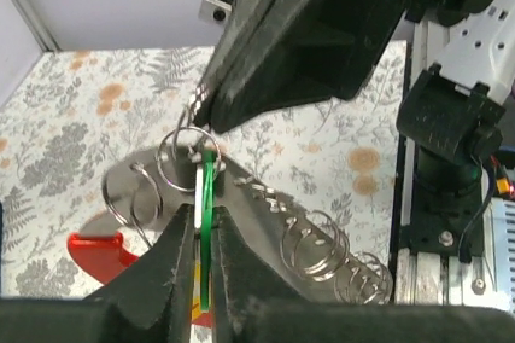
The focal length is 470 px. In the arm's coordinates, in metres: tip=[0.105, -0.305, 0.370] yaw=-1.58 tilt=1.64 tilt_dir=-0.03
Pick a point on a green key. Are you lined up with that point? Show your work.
Green key: pixel (206, 216)
Spot straight below the gripper: (197, 216)
Gap right in the picture ≈ 0.007 m
Gap up in the picture ≈ -0.014 m
Picture right, in the arm's axes = (cos(yaw), sin(yaw)) = (cos(-1.58), sin(-1.58)) = (-0.009, -1.000)
Picture up, in the arm's axes = (-sin(yaw), cos(yaw)) = (1.000, -0.009)
Move = gap right × picture right + gap up × picture up = 0.007 × (-0.009, -1.000) + (-0.014) × (1.000, -0.009) = (-0.014, -0.007) m
New position = tip + move = (0.105, -0.305) + (-0.014, -0.007) = (0.091, -0.312) m
Distance to move = √((-0.014)² + (-0.007)²) = 0.016 m
Lined up (within 0.02 m)? 0.016 < 0.02, so yes
